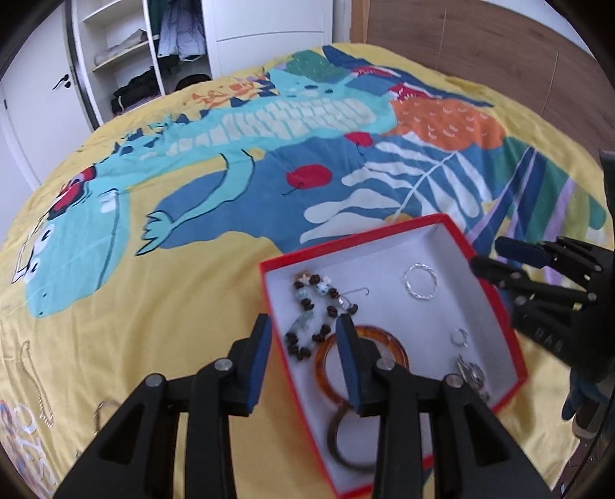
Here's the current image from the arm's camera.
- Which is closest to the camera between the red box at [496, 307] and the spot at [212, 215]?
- It looks like the red box at [496, 307] is nearer.
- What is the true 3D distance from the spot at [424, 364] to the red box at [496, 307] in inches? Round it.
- Straight line: 4 inches.
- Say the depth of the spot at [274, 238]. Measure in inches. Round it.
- Roughly 10 inches.
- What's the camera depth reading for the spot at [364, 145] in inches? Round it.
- Approximately 14 inches.
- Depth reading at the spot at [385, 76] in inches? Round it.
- It's about 19 inches away.
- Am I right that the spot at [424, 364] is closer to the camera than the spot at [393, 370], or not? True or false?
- False
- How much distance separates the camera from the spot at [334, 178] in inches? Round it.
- 12 inches.
